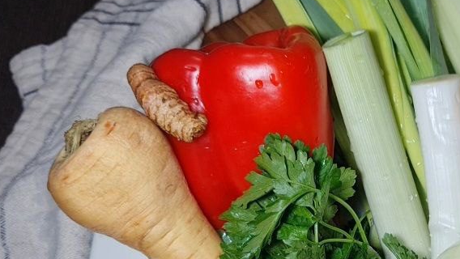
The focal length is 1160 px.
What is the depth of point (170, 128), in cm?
62.8
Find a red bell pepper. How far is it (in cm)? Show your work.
Location: (245, 107)
Opposite edges: (186, 177), (308, 34)
Size in pixels = √((308 - 186)² + (177 - 34)²) = 188 px
Physical size ≈ 10.4 cm
Depth = focal length × physical size / size in pixels = 1160 × 10.4 / 188 = 64.2 cm
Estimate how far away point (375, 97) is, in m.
0.640
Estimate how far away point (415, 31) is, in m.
0.657
